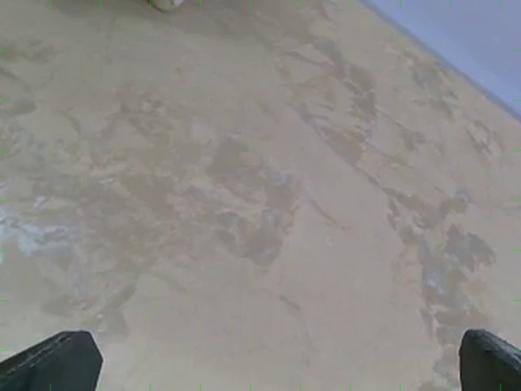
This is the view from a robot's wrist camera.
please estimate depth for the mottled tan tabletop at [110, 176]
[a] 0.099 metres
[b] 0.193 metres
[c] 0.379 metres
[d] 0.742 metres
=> c
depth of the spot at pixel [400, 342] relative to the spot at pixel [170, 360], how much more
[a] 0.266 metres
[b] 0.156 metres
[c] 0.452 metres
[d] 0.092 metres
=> d
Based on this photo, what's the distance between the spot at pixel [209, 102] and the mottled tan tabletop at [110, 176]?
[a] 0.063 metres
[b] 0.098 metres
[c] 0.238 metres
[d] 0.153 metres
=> b
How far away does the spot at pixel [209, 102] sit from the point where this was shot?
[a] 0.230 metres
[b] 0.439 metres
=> b
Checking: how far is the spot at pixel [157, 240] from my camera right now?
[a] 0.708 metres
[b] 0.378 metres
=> b
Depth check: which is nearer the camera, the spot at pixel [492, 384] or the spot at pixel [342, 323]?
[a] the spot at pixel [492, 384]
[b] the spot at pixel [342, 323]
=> a
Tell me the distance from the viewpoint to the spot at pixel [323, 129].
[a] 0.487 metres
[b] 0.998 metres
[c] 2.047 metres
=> a
